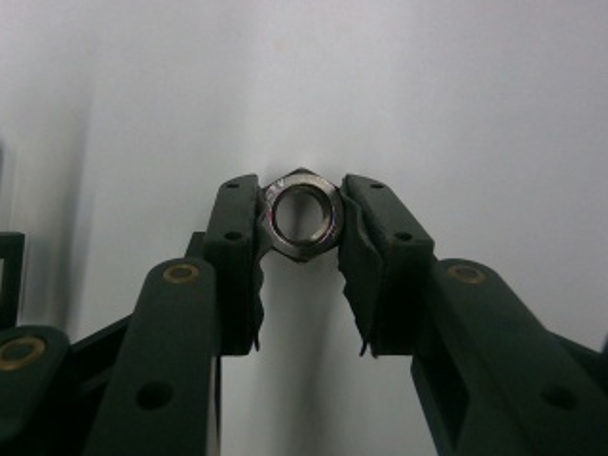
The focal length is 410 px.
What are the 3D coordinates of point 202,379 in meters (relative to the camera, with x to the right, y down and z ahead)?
(-0.013, 0.019, 0.052)

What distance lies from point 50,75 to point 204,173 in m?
0.05

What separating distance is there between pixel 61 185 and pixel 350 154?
79mm

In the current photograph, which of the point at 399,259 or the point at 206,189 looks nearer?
the point at 399,259

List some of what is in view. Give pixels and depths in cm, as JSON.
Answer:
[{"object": "steel nut", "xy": [303, 215], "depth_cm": 10.4}]

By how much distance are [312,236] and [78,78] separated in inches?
2.99

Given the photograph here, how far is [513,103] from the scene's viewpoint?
118 mm

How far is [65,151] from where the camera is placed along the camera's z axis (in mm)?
106

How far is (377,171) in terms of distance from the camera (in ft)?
0.38

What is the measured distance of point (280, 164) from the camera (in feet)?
0.37

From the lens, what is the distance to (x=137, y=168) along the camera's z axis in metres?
0.11

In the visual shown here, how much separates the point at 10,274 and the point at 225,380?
2.41 inches

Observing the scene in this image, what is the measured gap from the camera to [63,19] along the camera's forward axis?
0.344ft

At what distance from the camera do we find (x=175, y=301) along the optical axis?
65mm

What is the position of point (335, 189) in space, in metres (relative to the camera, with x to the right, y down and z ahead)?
(0.007, -0.009, 0.096)

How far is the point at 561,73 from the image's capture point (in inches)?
4.71

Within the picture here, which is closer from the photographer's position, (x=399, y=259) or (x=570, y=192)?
(x=399, y=259)
